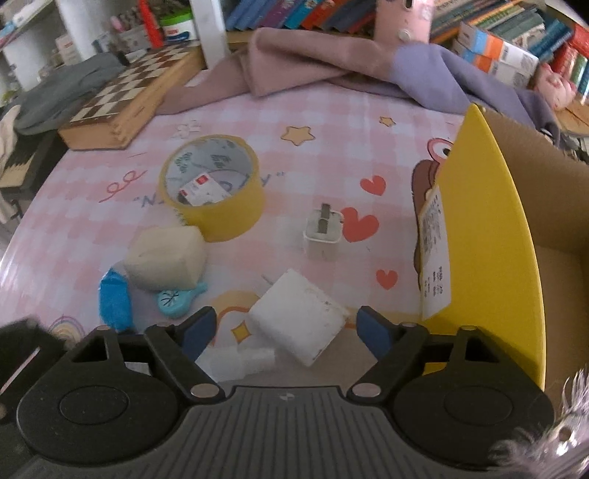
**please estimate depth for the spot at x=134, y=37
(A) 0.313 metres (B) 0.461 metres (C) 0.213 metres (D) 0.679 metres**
B

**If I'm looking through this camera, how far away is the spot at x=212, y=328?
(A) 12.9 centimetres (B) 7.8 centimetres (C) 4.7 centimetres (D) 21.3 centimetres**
A

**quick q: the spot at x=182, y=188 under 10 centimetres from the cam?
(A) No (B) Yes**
A

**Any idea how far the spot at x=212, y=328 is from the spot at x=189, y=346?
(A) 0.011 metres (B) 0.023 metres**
B

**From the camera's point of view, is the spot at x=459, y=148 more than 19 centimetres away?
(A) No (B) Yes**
A

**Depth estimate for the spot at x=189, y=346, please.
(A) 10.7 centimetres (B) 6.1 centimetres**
A

